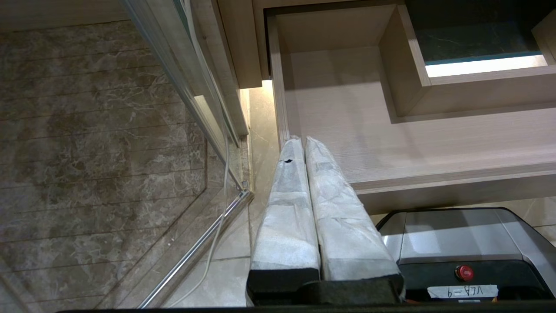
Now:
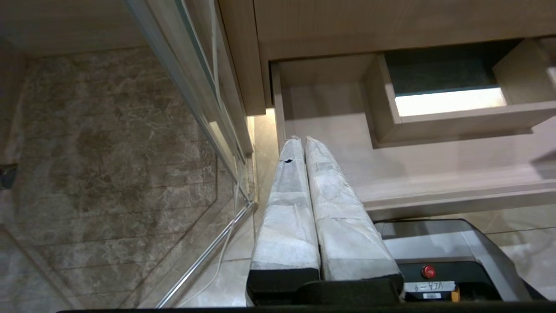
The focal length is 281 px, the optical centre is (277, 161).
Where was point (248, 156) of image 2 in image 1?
[242, 139]
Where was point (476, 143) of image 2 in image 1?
[517, 117]
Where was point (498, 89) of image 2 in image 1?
[540, 56]
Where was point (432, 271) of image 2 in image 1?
[470, 272]
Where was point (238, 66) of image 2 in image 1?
[225, 15]
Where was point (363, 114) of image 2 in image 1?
[378, 83]
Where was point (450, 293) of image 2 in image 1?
[491, 299]
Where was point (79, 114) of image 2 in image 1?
[51, 94]
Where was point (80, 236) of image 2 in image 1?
[46, 231]
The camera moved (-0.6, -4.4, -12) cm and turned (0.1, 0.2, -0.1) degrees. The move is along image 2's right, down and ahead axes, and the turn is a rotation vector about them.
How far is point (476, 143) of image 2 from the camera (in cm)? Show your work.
Same point in image 1: (517, 117)
Lens distortion: small
Without the rotation = (517, 117) rotated by (-0.1, -0.2, 0.1) degrees = (515, 118)
Parallax in x = 515 - 476 = 39 px
Pixels from centre = 515 - 277 = 238 px
Depth = (focal length * move right - pixels from centre * move ahead) / parallax = (281 * (-0.6) - 238 * (-12)) / 39 = (-168.6 - (-2856)) / 39 = 2687.4 / 39 = 68.9 cm
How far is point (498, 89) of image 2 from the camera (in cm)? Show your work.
Same point in image 1: (540, 56)
Lens distortion: small
Without the rotation = (540, 56) rotated by (-0.1, -0.2, 0.1) degrees = (538, 57)
Parallax in x = 538 - 498 = 40 px
Pixels from centre = 538 - 277 = 261 px
Depth = (focal length * move right - pixels from centre * move ahead) / parallax = (281 * (-0.6) - 261 * (-12)) / 40 = (-168.6 - (-3132)) / 40 = 2963.4 / 40 = 74.1 cm
